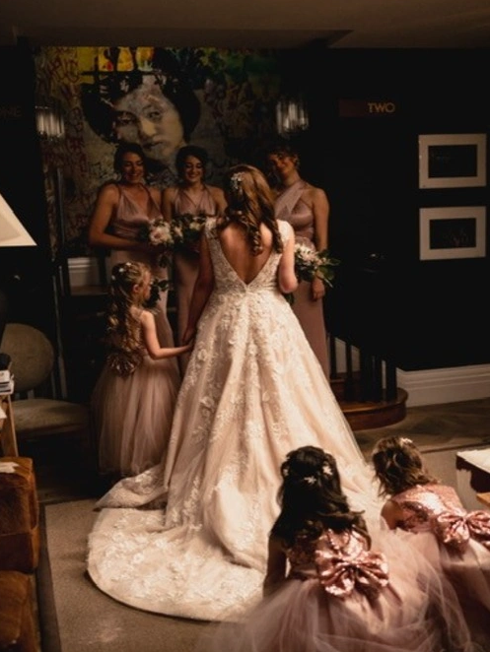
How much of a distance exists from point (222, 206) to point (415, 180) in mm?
1619

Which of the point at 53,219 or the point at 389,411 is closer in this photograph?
the point at 389,411

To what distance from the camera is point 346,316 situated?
20.4 feet

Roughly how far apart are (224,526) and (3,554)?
0.93 metres

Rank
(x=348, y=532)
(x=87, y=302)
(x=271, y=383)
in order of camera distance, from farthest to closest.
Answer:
(x=87, y=302), (x=271, y=383), (x=348, y=532)

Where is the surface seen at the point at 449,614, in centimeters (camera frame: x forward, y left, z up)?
(241, -65, -91)

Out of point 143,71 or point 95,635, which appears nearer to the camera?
point 95,635

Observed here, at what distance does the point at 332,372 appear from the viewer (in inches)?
243

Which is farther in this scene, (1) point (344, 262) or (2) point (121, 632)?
(1) point (344, 262)

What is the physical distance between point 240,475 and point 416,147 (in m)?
3.40

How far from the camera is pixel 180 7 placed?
4.64m

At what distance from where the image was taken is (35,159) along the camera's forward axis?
5.58 m

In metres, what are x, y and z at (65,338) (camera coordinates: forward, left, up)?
(6.30, 1.48, -0.10)

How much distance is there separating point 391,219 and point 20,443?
10.9 feet

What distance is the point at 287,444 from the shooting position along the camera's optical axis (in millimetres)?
3652

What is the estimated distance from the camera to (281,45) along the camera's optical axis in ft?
20.0

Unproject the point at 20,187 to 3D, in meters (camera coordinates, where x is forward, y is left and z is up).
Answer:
(5.62, 1.65, 1.02)

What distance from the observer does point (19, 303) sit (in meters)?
5.84

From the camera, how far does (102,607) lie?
2972 mm

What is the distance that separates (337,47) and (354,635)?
4778 mm

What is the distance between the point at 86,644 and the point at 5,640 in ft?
2.41

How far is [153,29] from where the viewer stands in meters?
5.27

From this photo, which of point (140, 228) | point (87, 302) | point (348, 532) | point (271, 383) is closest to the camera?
point (348, 532)
